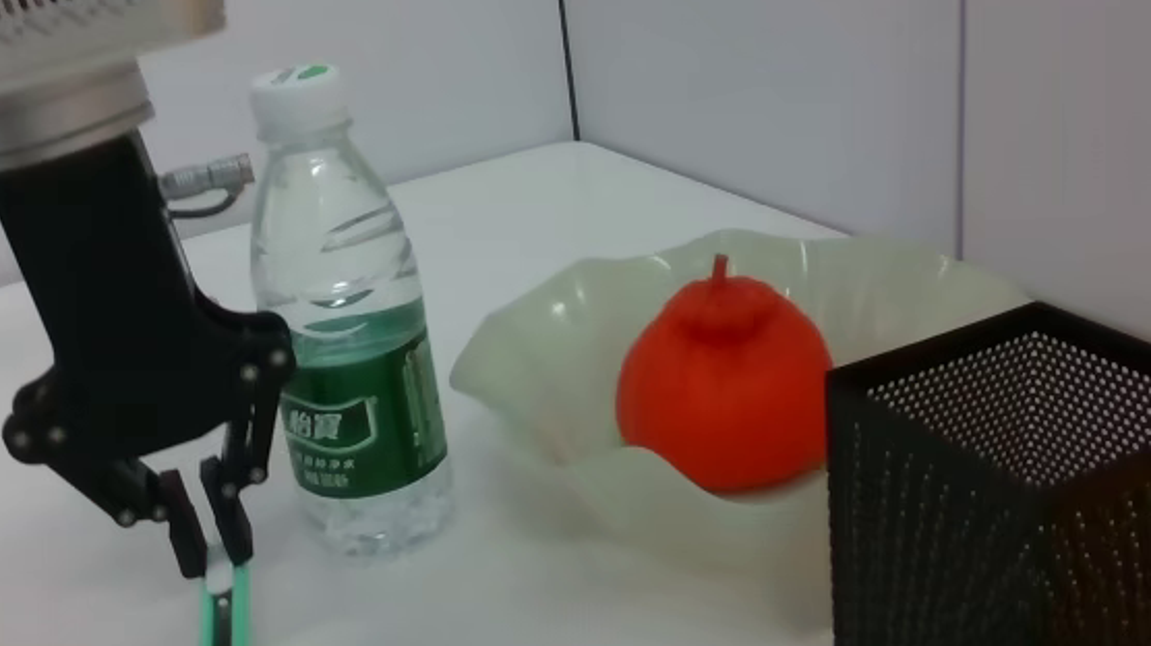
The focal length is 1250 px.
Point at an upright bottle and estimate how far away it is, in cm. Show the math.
Location: (344, 346)
Opposite edges: (291, 69), (393, 551)
Span in the image = √((393 - 291)² + (551 - 69)²) = 493 px
True span ≈ 17.9 cm
Depth = focal length × true span / span in the image = 1250 × 17.9 / 493 = 45.4 cm
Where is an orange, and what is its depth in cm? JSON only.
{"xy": [727, 373], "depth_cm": 46.0}
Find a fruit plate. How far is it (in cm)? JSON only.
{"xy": [528, 350], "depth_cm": 52.3}
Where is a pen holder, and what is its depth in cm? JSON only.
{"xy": [986, 574], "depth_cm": 27.9}
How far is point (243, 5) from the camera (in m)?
0.851
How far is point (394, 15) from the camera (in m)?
0.895
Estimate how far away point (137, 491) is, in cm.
39.5
